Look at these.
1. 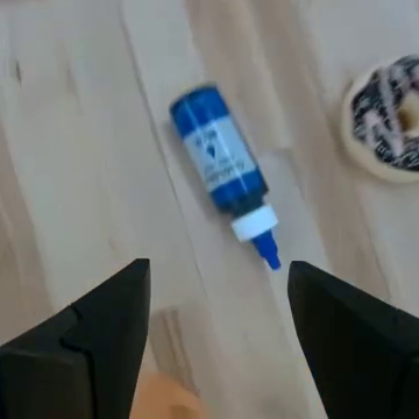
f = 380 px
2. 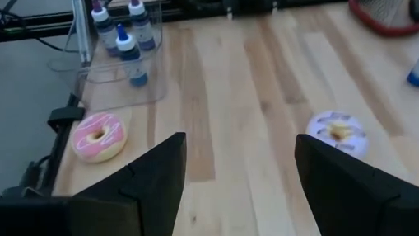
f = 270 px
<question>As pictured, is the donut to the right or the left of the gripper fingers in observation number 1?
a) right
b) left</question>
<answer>a</answer>
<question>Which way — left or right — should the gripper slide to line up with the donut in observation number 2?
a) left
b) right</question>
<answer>a</answer>
